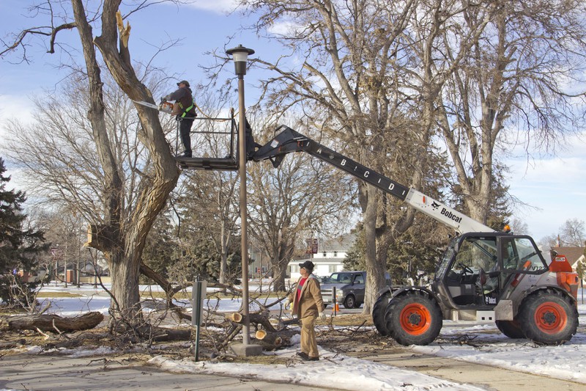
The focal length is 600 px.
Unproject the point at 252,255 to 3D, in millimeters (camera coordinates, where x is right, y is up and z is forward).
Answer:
(-4741, -7004, 70000)

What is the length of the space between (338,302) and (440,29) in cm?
1321

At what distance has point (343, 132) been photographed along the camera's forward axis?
18.8 meters

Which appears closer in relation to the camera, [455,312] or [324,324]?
[455,312]

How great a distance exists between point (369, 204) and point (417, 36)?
210 inches

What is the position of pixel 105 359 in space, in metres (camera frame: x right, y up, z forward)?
(-3.06, -2.66, 9.77)

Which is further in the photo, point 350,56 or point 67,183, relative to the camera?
point 67,183

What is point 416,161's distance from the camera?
17.5 meters

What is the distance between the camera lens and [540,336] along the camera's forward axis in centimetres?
1211

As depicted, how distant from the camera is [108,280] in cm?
6594

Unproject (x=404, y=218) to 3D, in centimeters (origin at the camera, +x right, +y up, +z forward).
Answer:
(356, -75, 1916)

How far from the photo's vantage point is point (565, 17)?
17.2 m

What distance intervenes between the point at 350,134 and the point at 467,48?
4.29 metres

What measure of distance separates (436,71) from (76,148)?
68.9ft

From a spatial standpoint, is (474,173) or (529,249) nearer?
(529,249)

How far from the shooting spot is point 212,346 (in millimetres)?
11273

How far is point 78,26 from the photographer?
13125 millimetres

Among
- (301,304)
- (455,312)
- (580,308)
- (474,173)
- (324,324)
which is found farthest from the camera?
(580,308)

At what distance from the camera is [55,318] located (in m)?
12.0

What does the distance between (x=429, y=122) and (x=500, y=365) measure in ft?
31.5

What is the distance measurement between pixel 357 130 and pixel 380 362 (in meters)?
9.30

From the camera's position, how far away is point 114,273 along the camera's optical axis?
1289 centimetres

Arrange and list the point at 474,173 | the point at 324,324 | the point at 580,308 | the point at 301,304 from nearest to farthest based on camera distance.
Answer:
1. the point at 301,304
2. the point at 324,324
3. the point at 474,173
4. the point at 580,308
